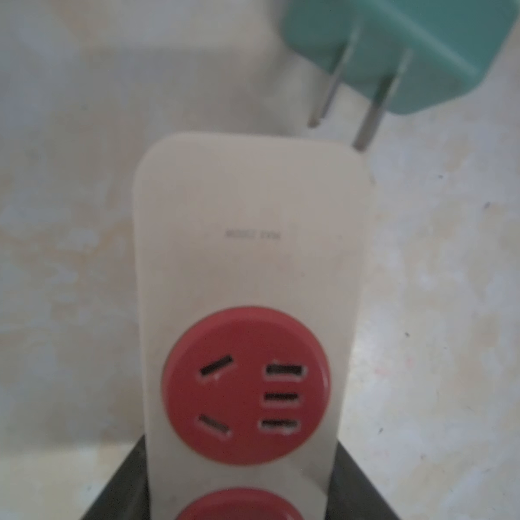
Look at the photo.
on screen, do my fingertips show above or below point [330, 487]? In the image, the fingertips are above point [330, 487].
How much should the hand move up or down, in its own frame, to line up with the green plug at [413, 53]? Go 0.098 m up.
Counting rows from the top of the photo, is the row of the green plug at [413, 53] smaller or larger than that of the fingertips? The row number is smaller for the green plug at [413, 53].
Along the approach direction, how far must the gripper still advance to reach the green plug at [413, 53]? It's 0.008 m.
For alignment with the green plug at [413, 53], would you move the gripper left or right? The green plug at [413, 53]? right.
